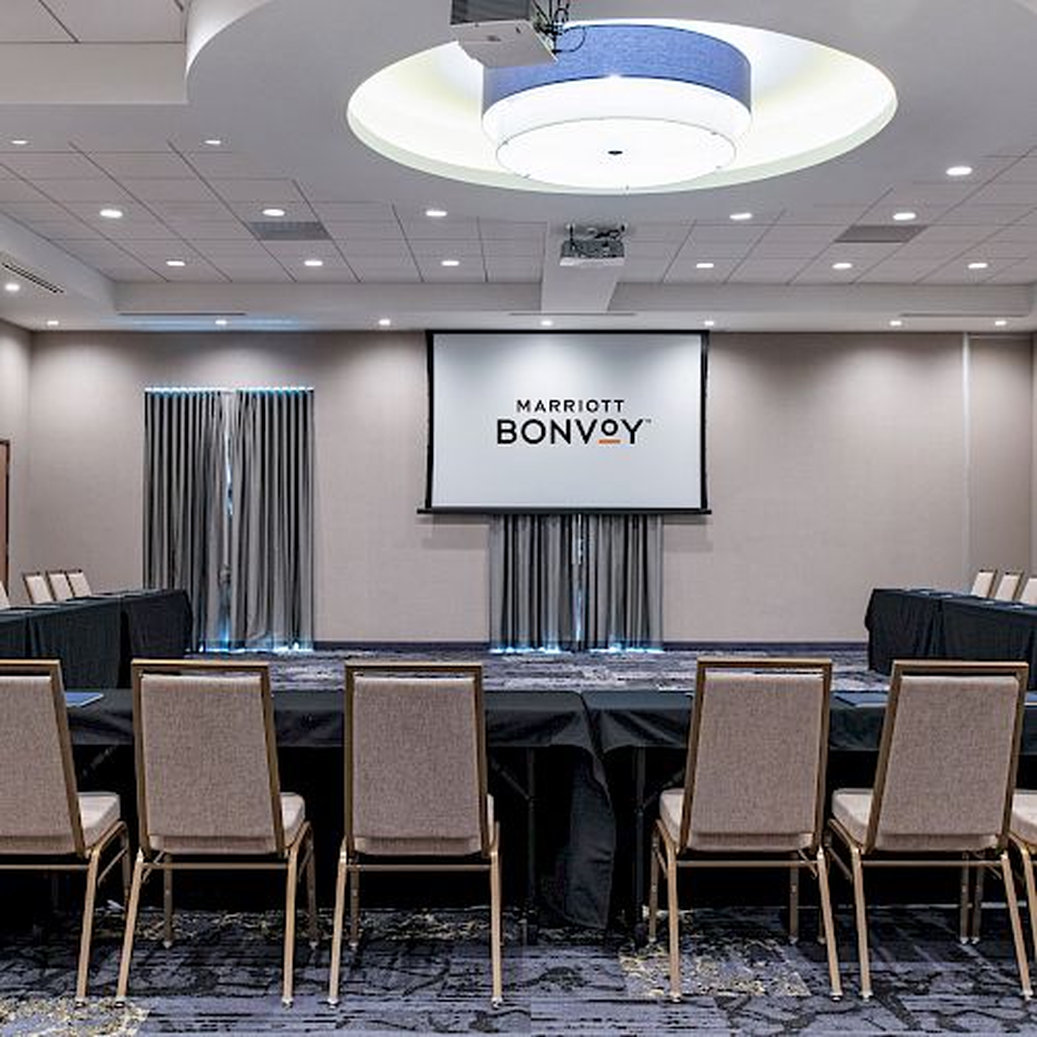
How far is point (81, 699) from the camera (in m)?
3.946
